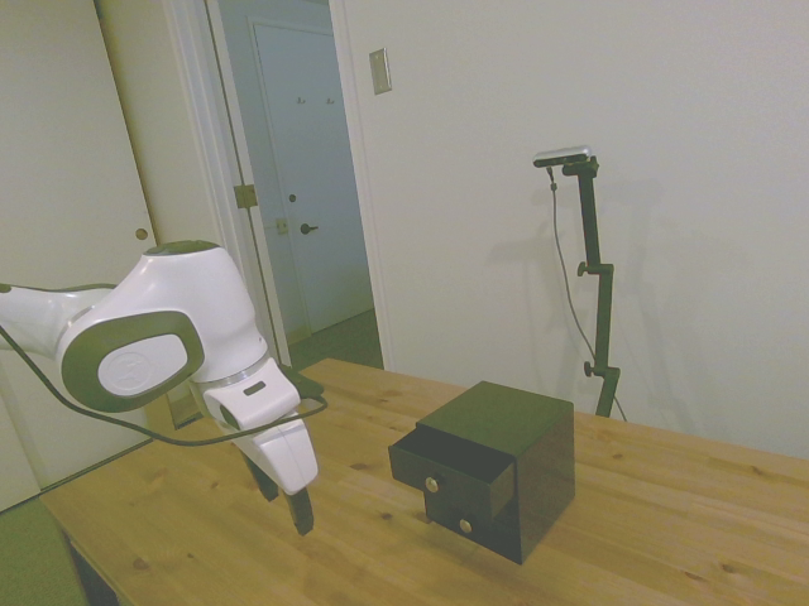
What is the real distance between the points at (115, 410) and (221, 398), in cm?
9.0
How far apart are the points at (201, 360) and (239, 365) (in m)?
0.042
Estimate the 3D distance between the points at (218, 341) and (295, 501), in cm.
20.3
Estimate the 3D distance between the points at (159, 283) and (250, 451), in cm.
21.4
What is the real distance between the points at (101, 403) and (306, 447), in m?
0.185
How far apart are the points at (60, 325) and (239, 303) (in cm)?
16.1
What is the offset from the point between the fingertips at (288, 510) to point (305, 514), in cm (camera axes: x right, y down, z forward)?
3.0, -1.5, -4.7
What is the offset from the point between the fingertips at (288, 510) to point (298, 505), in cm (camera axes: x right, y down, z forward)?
2.5, -3.0, -5.9
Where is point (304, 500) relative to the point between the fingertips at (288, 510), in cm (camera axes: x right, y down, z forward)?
3.0, -3.5, -5.6
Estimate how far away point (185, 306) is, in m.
0.455
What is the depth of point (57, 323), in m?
0.471
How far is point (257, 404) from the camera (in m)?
0.475
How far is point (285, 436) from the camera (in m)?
0.482
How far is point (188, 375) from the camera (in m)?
0.460
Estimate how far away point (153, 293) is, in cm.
44.2
